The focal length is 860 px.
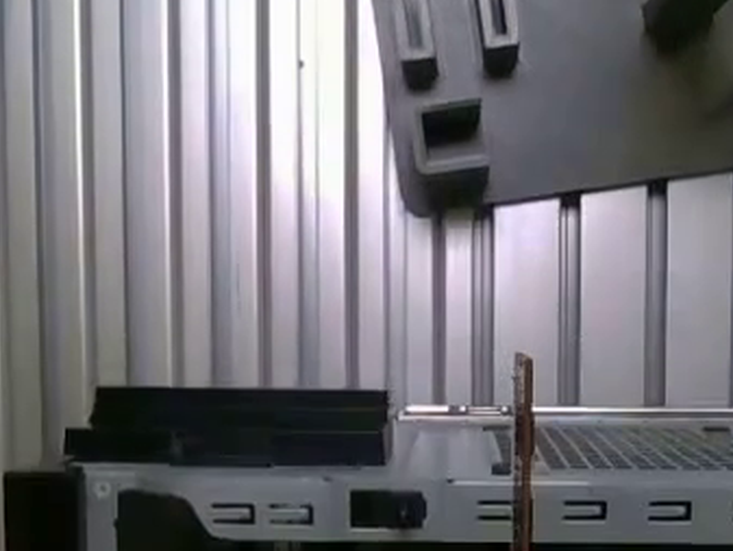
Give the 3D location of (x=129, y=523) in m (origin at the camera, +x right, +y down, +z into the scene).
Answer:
(-0.064, 0.067, 0.233)

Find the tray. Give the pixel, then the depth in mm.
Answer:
[620,42], 379 mm

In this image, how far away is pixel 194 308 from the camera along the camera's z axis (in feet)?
1.30

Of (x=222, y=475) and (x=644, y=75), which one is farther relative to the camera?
(x=644, y=75)

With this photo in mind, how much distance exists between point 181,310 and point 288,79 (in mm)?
113

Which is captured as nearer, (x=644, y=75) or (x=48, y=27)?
(x=644, y=75)

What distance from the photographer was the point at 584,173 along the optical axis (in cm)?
37.9

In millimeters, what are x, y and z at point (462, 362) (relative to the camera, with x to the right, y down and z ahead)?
(43, 39, 384)

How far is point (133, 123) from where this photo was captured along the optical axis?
1.327ft

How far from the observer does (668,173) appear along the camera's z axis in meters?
0.38

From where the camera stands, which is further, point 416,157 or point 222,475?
point 416,157

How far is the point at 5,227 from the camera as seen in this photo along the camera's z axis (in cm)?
40.9

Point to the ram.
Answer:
[520, 478]

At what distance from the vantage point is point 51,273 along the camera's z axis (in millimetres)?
405

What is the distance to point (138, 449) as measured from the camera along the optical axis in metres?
0.24

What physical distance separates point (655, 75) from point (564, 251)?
8.6 cm

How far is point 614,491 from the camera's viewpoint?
21.2cm

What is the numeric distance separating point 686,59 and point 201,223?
0.741 ft

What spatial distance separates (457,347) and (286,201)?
0.10 meters
